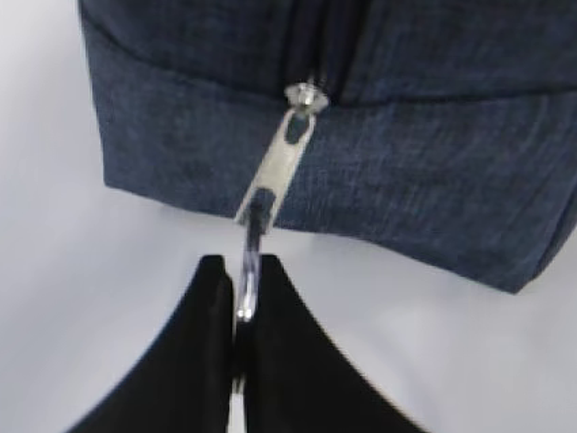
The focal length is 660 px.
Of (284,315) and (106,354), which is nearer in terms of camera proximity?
(284,315)

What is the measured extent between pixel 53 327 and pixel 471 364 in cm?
11.8

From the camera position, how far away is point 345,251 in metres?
0.194

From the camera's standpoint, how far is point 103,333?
19.5cm

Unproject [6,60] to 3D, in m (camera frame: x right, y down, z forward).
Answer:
(-0.104, -0.058, 0.238)

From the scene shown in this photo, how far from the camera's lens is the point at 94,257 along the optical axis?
20.4cm

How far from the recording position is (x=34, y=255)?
0.679 feet

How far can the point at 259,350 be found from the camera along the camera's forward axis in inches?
3.52

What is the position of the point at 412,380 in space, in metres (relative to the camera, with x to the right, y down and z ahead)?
(0.032, 0.042, 0.179)

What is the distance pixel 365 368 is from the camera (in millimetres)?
182

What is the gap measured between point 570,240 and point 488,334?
0.035 metres

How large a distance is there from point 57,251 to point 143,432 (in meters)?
0.149

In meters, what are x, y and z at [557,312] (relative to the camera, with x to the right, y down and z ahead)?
(0.069, 0.024, 0.181)

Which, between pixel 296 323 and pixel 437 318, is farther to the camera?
pixel 437 318

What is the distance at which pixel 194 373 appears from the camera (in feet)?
0.268

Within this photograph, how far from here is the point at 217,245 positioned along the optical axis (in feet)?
0.656

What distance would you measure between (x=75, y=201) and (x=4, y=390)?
0.195 ft

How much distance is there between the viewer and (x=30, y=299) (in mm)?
201

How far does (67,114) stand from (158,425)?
176 mm

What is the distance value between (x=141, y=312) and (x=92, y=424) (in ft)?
0.414

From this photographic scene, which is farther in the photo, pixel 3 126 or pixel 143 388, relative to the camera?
pixel 3 126
